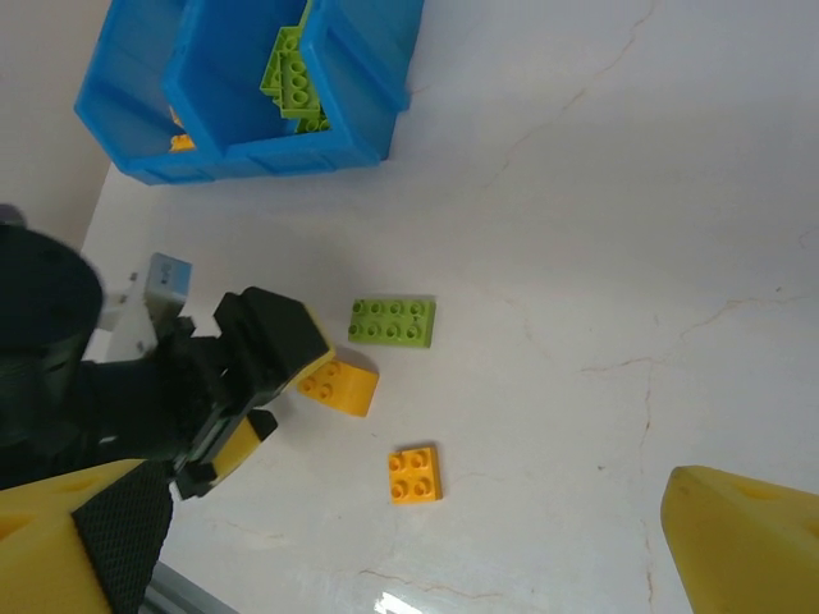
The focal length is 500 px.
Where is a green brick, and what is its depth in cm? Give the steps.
Pixel: (402, 322)
Edges: (390, 344), (393, 298)
Apparent span = √((393 - 390)² + (344 - 298)²) = 46 px
Actual span ≈ 3.2 cm
Distance from the camera = focal length · actual span / apparent span = 500 · 3.2 / 46 = 34.8 cm
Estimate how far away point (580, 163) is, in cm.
31.7
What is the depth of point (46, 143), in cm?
65.9
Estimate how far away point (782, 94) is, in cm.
26.8
